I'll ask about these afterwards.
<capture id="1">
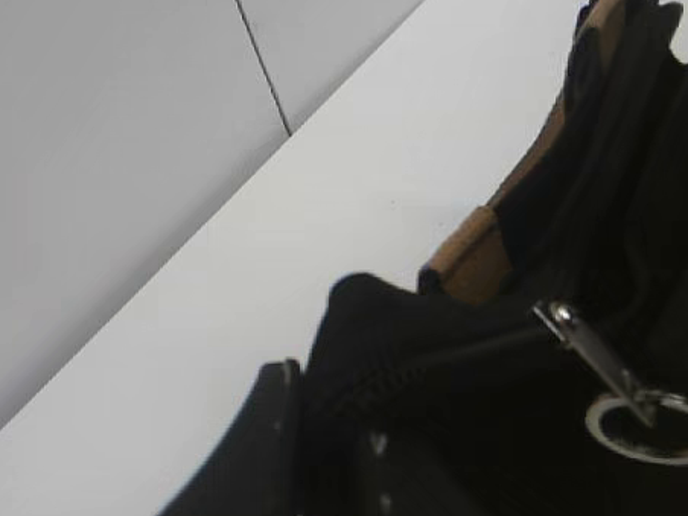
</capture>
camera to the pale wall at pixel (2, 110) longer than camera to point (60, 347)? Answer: no
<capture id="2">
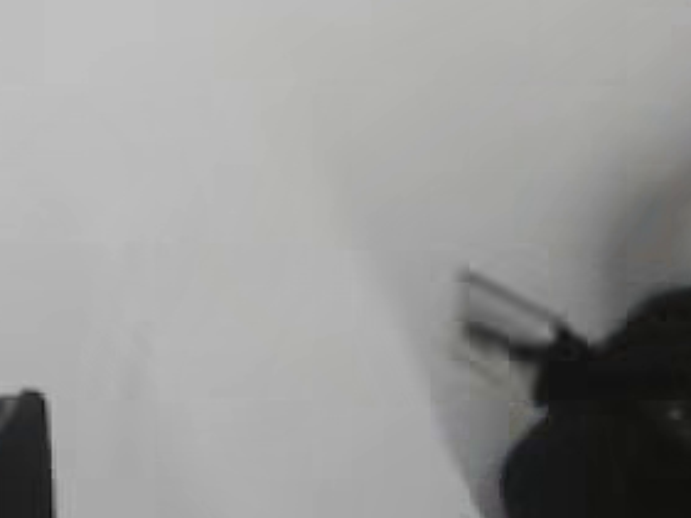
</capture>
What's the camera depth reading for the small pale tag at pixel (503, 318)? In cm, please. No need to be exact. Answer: Around 33 centimeters.
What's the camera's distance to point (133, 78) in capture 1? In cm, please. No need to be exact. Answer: Roughly 49 centimeters.
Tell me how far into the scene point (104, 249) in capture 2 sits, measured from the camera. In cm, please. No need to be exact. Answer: I'd estimate 32 centimeters.
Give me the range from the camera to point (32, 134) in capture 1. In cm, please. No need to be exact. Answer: Around 45 centimeters.
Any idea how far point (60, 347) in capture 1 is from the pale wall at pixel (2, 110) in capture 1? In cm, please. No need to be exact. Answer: 17 centimeters
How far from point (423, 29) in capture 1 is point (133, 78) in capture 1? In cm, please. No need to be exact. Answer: ~28 centimeters
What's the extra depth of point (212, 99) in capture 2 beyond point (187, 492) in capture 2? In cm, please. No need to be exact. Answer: Looks like 5 centimeters.
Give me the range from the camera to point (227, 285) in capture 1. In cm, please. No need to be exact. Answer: Roughly 49 centimeters.
